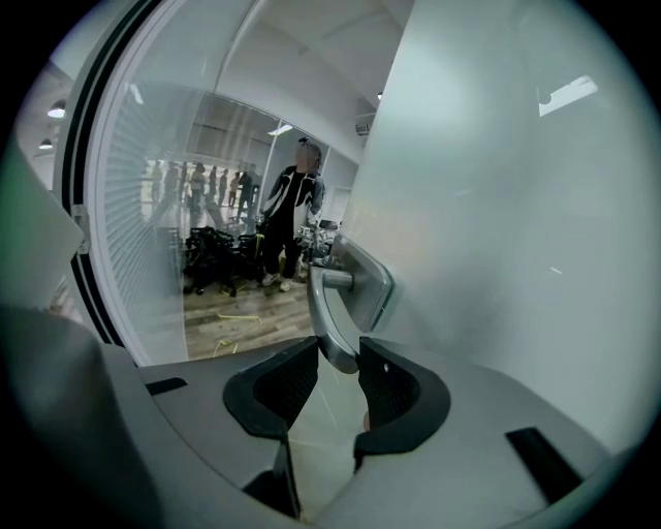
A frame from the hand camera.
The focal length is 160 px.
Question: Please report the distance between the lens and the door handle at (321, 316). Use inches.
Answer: about 4.1 in

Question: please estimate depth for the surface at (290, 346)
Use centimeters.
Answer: about 8.1 cm

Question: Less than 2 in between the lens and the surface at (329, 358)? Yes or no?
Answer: no

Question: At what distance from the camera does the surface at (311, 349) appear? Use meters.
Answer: about 0.089 m

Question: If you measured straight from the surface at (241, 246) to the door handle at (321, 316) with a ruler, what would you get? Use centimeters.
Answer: about 239.0 cm

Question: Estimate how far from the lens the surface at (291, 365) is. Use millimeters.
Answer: about 72 mm

